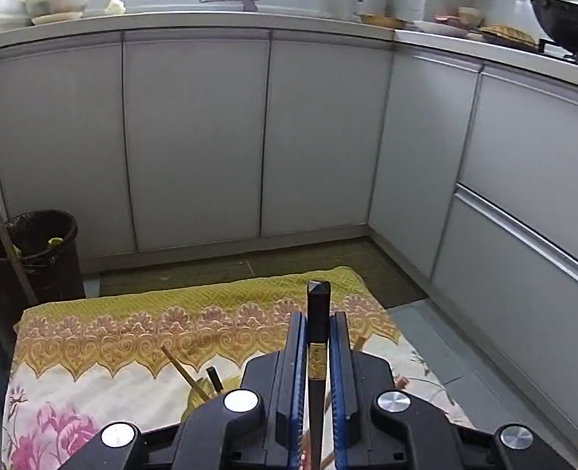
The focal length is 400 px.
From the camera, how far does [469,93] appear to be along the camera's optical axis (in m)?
0.862

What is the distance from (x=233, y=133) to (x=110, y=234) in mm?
474

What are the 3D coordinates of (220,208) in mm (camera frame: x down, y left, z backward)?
(-81, 211, -1205)

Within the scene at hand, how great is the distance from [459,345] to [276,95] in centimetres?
88.2

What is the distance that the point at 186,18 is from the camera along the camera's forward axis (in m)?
0.882

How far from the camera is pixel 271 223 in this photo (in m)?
1.298

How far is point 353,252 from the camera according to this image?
55.70 inches

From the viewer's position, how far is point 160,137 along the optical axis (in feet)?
3.360

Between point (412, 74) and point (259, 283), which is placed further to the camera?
point (412, 74)

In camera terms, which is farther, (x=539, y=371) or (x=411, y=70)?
(x=411, y=70)

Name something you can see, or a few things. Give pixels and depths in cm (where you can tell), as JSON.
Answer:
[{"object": "dark bin", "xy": [33, 257], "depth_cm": 73.8}, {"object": "black chopstick", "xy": [316, 386]}, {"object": "low table", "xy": [64, 341], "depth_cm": 51.6}]

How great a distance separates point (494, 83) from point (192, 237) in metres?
0.961

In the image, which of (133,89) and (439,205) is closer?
(133,89)

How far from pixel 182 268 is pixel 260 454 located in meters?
1.223

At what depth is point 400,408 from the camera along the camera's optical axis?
74mm

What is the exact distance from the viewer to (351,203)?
1.369 metres

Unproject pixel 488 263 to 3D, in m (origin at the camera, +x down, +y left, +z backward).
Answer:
(0.072, -0.490, -0.887)

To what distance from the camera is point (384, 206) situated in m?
1.310
